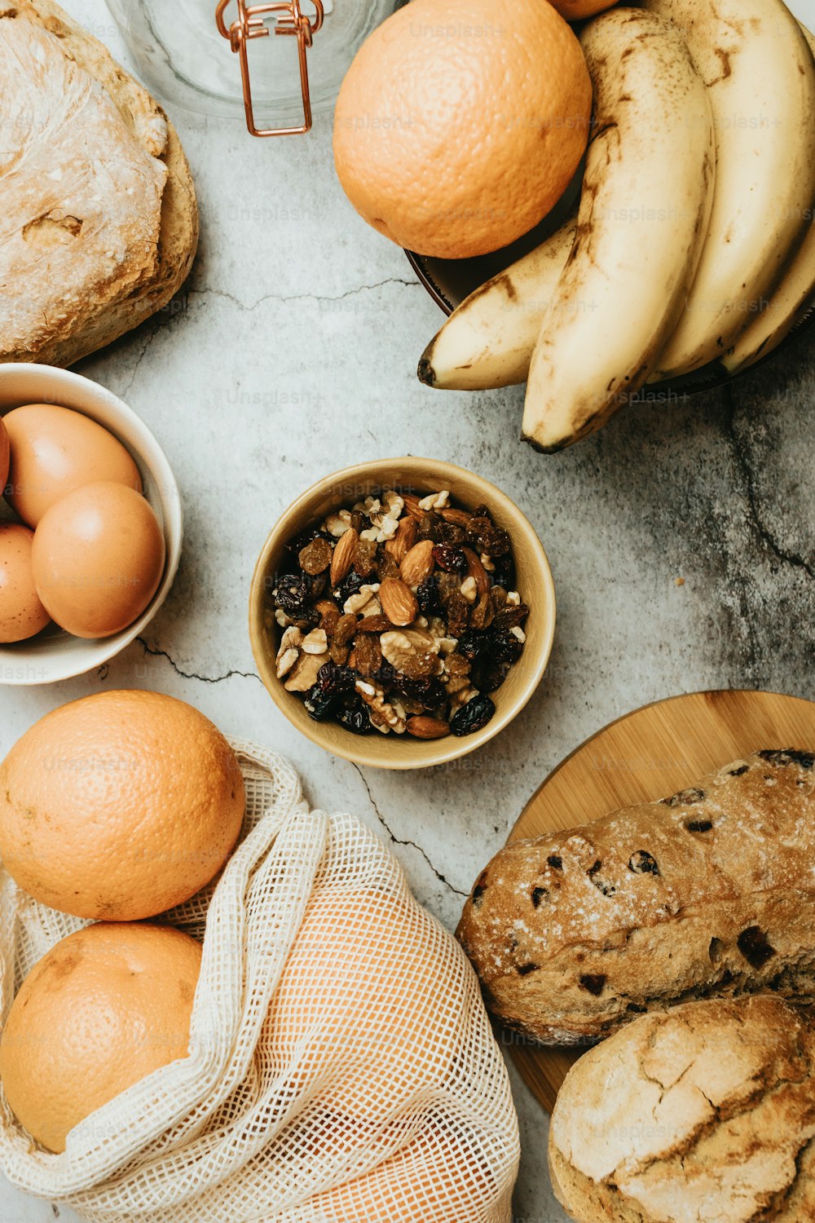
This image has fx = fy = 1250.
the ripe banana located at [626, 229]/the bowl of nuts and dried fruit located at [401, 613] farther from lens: The bowl of nuts and dried fruit
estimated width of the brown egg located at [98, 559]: 45 millimetres
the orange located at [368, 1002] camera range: 423 millimetres
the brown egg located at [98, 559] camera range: 421 millimetres
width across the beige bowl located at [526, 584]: 111 millimetres
